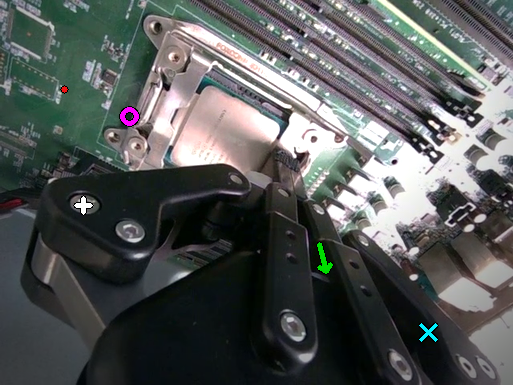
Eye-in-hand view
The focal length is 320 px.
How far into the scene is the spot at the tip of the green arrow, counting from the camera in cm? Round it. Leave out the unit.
9
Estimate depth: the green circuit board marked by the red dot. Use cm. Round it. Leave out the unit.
14
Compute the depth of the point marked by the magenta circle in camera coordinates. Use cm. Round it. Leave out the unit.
15
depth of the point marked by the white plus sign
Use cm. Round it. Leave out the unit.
7
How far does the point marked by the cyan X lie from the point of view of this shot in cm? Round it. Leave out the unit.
9
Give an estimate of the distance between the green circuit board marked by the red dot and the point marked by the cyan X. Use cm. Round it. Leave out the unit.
17
